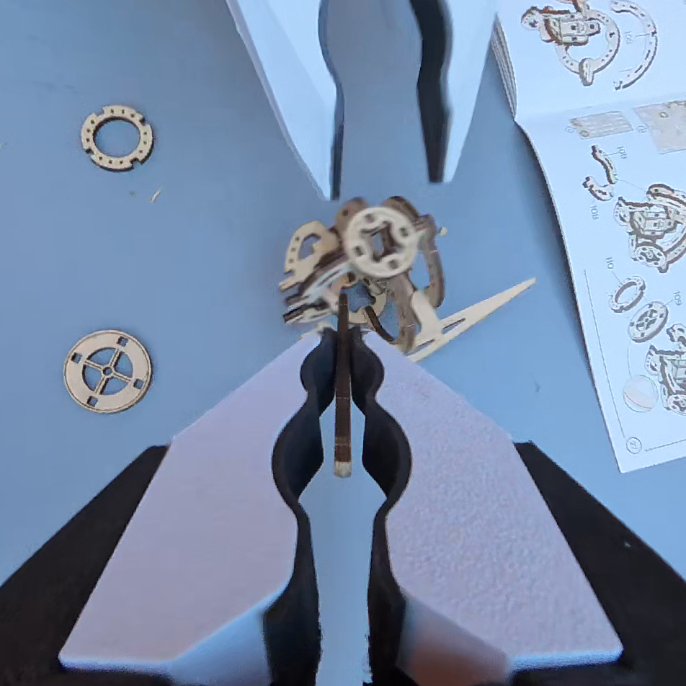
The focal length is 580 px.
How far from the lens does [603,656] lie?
0.202 ft

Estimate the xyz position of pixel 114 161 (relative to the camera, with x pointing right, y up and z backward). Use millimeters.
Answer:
(-85, 67, -225)

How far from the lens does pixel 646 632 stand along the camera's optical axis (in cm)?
6.4

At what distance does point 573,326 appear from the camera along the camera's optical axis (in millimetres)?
233

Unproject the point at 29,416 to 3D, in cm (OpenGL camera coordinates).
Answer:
(-11.0, -2.7, -20.4)

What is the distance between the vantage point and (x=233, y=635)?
0.065 m

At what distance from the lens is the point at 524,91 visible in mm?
246

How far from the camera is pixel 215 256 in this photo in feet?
0.737

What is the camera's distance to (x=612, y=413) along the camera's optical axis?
22.5cm

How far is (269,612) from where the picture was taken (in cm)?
6.7

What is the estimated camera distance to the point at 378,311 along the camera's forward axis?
192 mm
